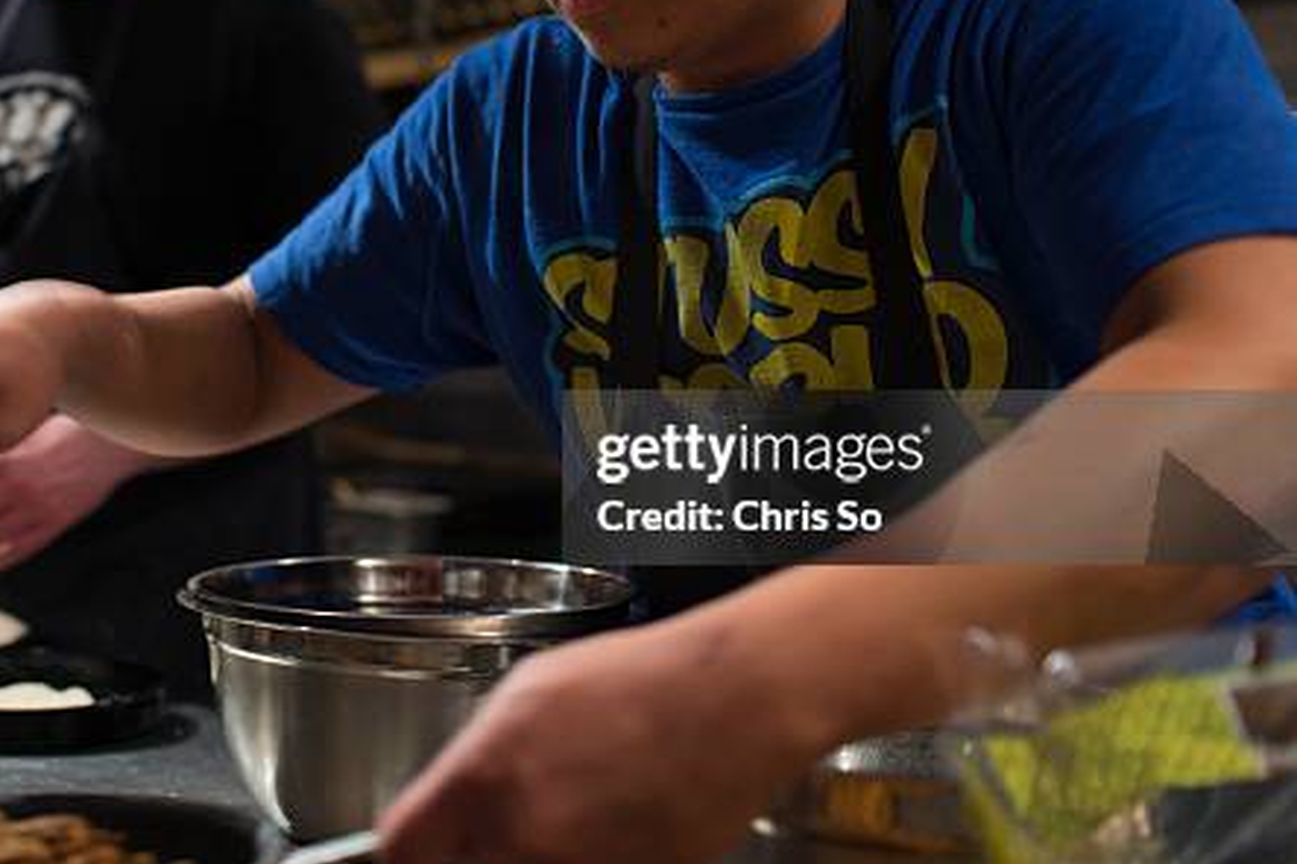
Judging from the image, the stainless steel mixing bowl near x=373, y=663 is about 0.21 m long.
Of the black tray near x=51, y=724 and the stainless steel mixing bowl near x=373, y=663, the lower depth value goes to the stainless steel mixing bowl.
